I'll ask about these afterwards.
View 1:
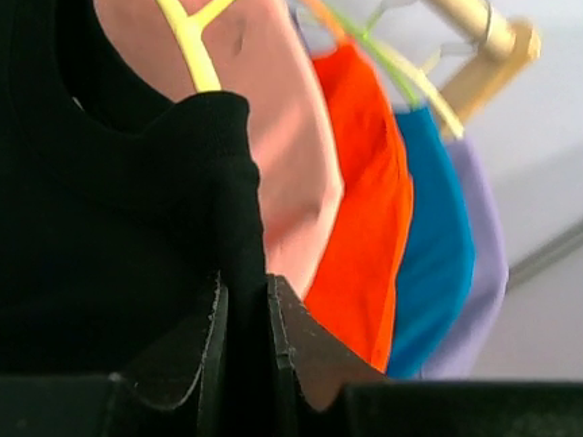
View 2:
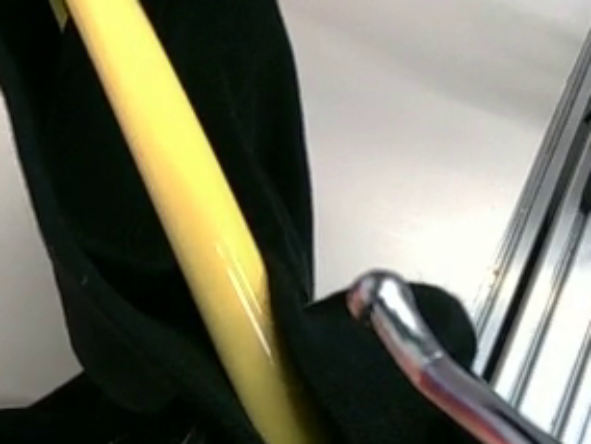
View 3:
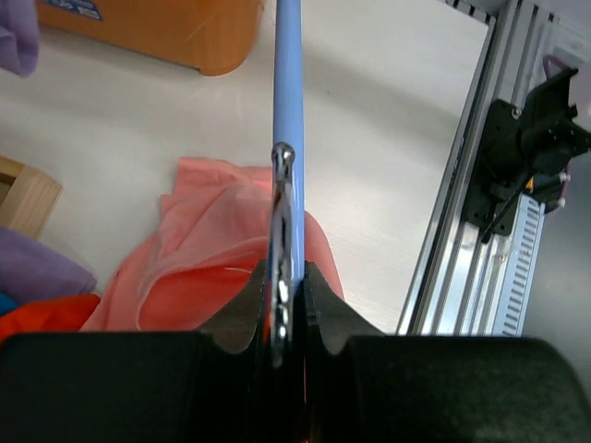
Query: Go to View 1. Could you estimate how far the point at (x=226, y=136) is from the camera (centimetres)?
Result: roughly 15.8 cm
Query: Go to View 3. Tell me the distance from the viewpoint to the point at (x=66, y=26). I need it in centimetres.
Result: roughly 40.8 cm
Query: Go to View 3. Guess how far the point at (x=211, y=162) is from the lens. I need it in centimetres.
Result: roughly 40.6 cm
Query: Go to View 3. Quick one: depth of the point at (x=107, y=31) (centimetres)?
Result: roughly 39.8 cm
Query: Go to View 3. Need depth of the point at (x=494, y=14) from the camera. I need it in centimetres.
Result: roughly 59.8 cm
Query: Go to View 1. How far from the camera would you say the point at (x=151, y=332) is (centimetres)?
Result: roughly 16.7 cm
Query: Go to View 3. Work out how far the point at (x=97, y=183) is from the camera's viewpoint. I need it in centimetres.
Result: roughly 40.1 cm
